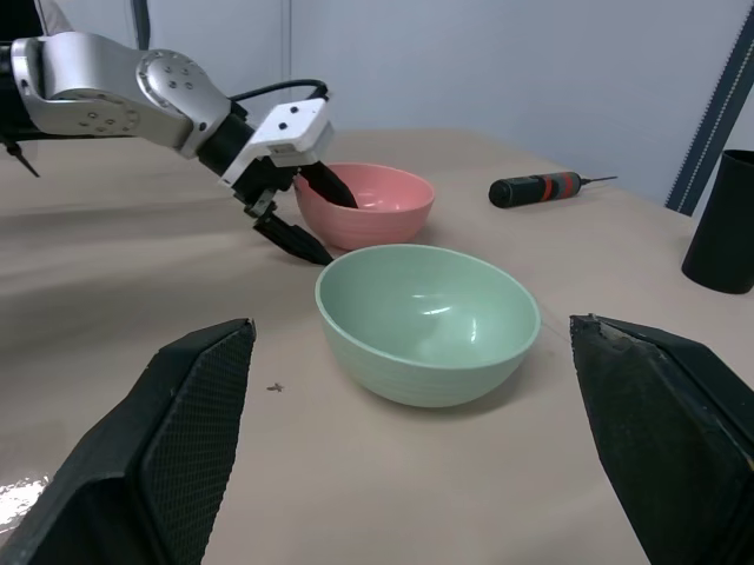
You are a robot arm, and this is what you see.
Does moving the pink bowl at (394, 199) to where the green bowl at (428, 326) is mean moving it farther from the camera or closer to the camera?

closer

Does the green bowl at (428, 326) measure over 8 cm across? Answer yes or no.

yes

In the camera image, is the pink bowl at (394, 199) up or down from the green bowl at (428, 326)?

up

